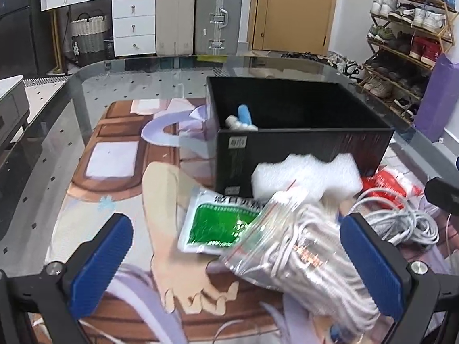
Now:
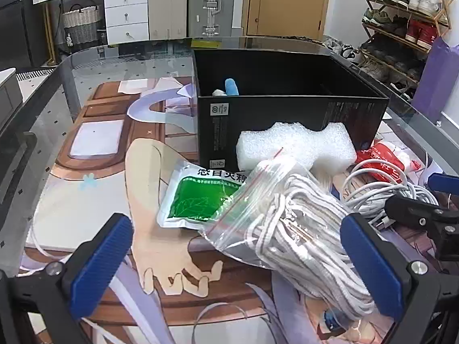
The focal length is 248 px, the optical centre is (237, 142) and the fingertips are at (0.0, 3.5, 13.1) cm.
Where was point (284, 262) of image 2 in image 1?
[296, 284]
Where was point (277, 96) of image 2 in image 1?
[291, 131]
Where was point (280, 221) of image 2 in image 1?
[293, 249]
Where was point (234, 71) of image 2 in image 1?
[247, 97]
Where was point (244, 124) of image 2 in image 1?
[260, 155]
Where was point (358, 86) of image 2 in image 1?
[366, 115]
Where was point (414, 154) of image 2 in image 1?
[415, 178]
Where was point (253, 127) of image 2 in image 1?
[269, 159]
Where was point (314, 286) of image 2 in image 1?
[322, 305]
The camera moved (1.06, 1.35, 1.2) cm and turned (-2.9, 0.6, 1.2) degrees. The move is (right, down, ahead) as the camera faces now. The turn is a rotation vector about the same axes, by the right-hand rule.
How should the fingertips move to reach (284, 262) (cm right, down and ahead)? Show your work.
Match in image 1: (296, 284)
Lens distortion: too large to triangulate
Depth by eye ≈ 12.0 cm
Right of the camera ≈ 2.6 cm
Down from the camera ≈ 6.4 cm
From the fingertips = (right, down, depth) - fingertips = (2.6, 6.4, 12.0) - (0.0, 3.5, 13.1) = (2.6, 2.9, -1.1) cm
If I closed now, would that point be between the fingertips? no
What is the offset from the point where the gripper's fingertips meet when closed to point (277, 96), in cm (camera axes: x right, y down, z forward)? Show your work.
Match in image 1: (291, 131)
Lens distortion: small
With the camera's turn undone = (291, 131) rotated by (2.9, -0.6, -1.2) degrees = (288, 117)
Shift in y = 117 - 96 = 21 px
Pixels from centre = 117 - 142 = -25 px
Depth = (focal length · move down - pixels from centre · move ahead) / shift = (248 · 1.35 - (-25) · 1.2) / 21 = (334.8 - (-30)) / 21 = 364.8 / 21 = 17.4 cm
Right of the camera = (x - centre x) · depth / focal length = (277 - 237) · 17.4 / 248 = 2.8 cm
Down from the camera = (y - centre y) · depth / focal length = (96 - 142) · 17.4 / 248 = -3.2 cm
From the fingertips = (right, down, depth) - fingertips = (2.8, -3.2, 17.4) - (0.0, 3.5, 13.1) = (2.8, -6.7, 4.3) cm
If I closed now, would that point be between the fingertips? no
